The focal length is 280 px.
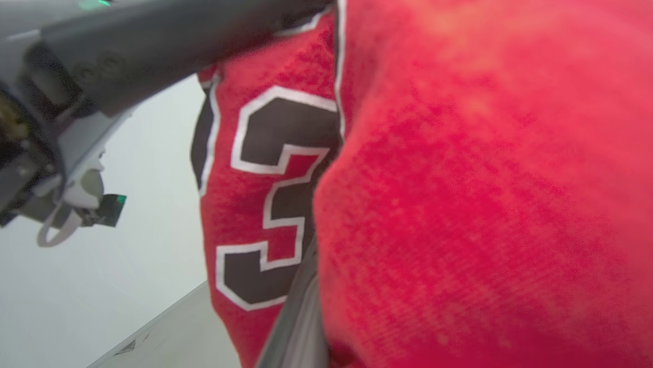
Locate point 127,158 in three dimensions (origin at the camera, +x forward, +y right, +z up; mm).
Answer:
(619, -431, 54)

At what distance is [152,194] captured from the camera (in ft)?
2.124

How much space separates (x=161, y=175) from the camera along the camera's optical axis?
662 mm

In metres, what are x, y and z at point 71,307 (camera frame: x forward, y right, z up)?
(0.540, -0.499, -0.241)

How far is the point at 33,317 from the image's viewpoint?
0.500m

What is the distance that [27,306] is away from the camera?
0.507 metres

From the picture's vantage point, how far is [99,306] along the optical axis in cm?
57.1

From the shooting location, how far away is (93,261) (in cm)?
56.9

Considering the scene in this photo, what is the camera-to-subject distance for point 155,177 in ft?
2.143

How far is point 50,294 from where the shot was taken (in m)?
0.519

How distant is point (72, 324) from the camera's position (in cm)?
53.8

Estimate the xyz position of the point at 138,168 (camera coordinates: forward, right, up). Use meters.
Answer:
(0.633, -0.417, 0.035)
